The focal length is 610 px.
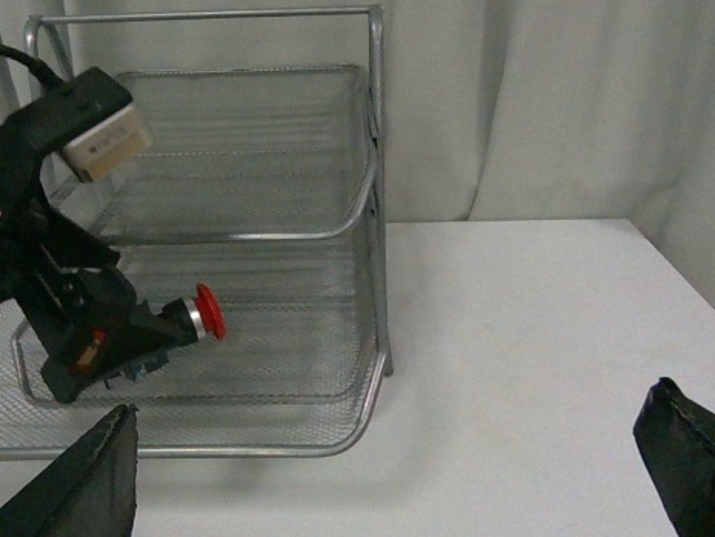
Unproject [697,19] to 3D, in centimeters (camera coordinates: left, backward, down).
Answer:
(-32.8, -61.3, -24.1)

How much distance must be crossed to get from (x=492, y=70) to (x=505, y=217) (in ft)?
0.572

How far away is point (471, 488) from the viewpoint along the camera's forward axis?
1.328 ft

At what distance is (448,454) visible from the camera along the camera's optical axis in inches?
16.95

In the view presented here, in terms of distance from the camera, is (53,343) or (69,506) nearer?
(69,506)

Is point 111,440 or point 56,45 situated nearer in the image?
point 111,440

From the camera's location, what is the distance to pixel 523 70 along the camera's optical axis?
62.9 cm

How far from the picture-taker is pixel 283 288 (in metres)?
0.597

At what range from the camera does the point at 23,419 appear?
354 millimetres

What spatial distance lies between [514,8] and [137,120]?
0.452m

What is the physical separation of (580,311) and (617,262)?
4.31 inches

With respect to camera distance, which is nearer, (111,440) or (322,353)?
(111,440)

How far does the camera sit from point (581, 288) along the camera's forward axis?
2.015ft

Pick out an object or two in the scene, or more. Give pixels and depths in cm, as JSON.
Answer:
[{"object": "button", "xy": [205, 311], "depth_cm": 36.1}, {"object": "rack", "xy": [374, 123], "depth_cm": 42.8}]

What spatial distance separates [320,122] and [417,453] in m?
0.365

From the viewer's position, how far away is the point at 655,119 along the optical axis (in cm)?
66.3

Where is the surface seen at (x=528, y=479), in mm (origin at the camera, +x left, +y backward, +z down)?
(-112, -412, 140)

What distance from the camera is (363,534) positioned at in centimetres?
37.3
